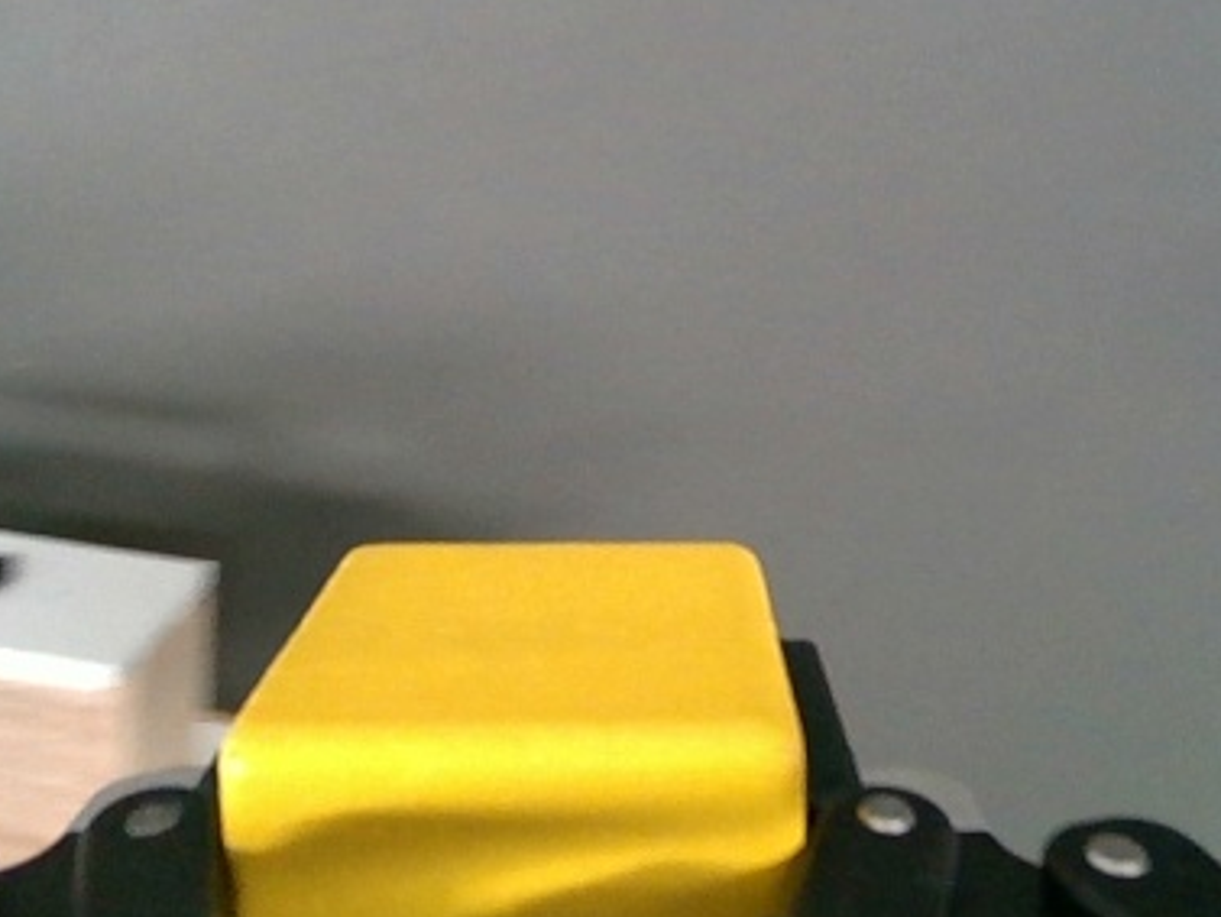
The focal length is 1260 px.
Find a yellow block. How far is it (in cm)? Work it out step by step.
Position in the image: (516, 792)
Edge pixels: (221, 798), (804, 798)
Apparent span = 804 - 221 = 583 px
Actual span ≈ 5.1 cm
Depth = focal length · actual span / apparent span = 1260 · 5.1 / 583 = 11.0 cm
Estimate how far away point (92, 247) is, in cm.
57.6
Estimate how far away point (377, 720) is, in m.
0.110
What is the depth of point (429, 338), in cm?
57.5
